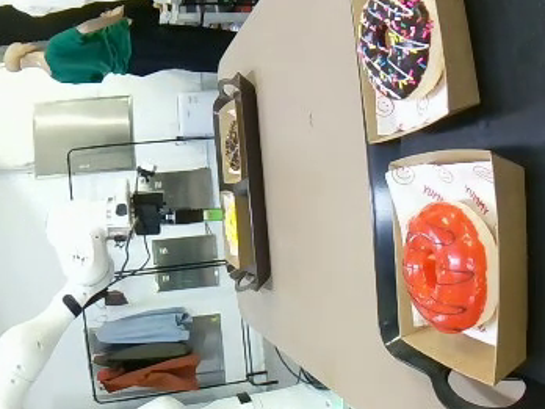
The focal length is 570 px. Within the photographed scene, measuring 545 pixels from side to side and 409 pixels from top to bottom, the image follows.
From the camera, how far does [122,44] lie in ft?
9.668

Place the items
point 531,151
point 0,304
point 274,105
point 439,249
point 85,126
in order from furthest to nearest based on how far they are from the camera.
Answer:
point 85,126
point 0,304
point 274,105
point 439,249
point 531,151

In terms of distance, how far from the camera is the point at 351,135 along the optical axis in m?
0.596

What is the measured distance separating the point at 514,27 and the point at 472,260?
0.151 m

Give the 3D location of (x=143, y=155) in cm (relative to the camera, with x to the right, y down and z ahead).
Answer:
(-102.5, -40.1, 446.0)

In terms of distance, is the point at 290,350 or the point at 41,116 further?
the point at 41,116

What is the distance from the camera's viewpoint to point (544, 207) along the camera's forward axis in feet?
1.035

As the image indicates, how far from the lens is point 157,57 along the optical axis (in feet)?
10.059

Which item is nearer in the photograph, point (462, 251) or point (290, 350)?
point (462, 251)

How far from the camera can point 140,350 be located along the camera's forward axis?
165.38 inches

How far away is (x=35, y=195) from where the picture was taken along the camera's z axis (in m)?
4.255

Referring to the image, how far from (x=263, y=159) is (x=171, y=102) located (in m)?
3.771

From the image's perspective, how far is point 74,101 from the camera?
4.419m

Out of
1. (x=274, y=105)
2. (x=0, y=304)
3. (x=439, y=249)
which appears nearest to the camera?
(x=439, y=249)

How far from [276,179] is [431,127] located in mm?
468

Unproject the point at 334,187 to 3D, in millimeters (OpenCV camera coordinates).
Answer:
(72, -21, 656)

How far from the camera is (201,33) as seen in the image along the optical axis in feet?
10.202

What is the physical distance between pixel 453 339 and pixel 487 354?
41 millimetres

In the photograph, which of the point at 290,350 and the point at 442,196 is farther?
the point at 290,350

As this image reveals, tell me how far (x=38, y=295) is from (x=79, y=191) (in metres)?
0.877

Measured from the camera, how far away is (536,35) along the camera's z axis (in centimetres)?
30.7

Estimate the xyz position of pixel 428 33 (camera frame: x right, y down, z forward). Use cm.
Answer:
(10.7, -12.1, 37.5)

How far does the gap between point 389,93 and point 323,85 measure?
0.786 ft
